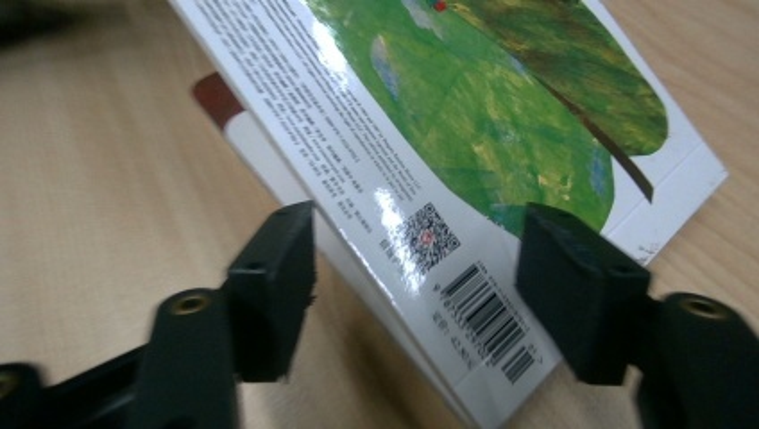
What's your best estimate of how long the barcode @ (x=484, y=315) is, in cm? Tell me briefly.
The real-world length of the barcode @ (x=484, y=315) comes to approximately 2.4 cm.
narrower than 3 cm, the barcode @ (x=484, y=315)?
Yes.
